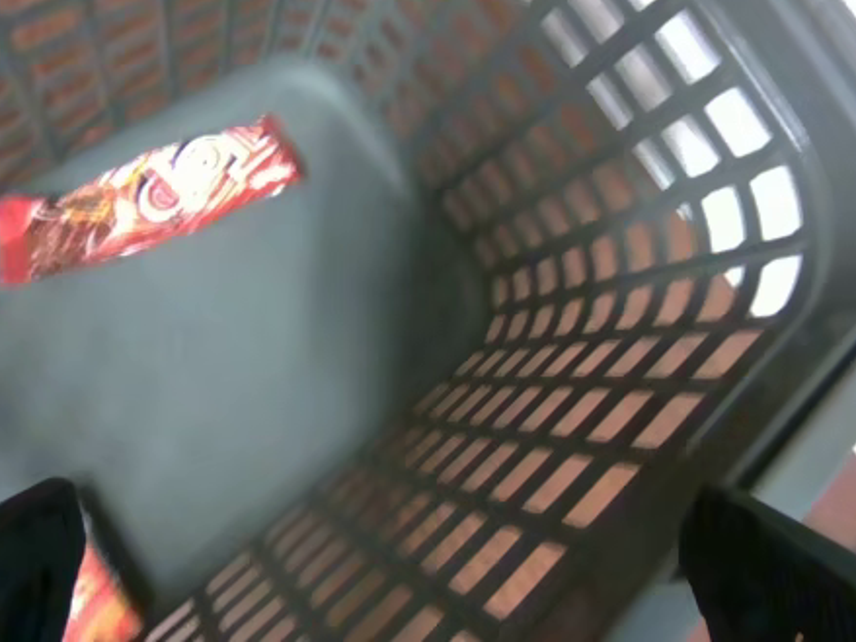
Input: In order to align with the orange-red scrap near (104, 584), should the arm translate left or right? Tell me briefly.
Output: Left, as far as I can tell.
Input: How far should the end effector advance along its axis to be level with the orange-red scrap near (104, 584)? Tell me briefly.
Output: 5.4 inches.
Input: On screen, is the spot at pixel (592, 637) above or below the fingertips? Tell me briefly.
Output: The spot at pixel (592, 637) appears below the fingertips in the 2D image.
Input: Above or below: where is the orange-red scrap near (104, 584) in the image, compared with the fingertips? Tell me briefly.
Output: The orange-red scrap near (104, 584) appears below the fingertips in the image.
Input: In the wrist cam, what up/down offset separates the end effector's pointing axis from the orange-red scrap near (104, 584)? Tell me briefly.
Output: Roughly 7.4 inches down.
